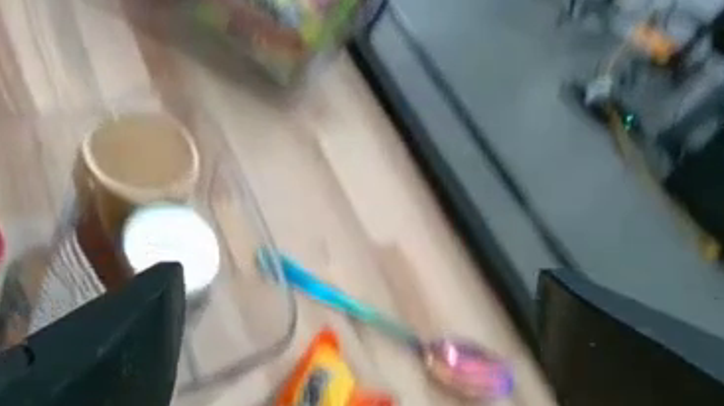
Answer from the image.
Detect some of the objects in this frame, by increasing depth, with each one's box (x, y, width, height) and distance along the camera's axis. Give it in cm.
jar with brown lid: [71, 110, 130, 180]; 31.3 cm
spoon with blue handle: [256, 248, 257, 152]; 44.7 cm

